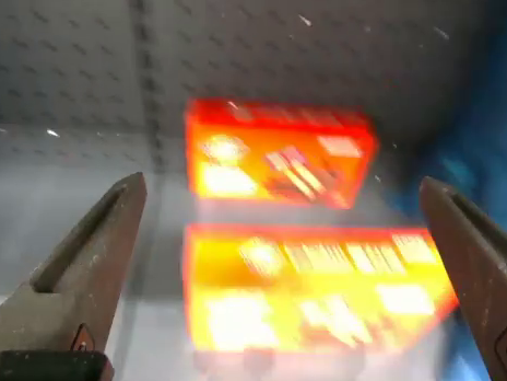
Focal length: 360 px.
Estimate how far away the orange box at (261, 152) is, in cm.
37.6
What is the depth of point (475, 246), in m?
0.09
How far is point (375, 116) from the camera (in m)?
0.38
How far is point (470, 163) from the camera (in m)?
0.34
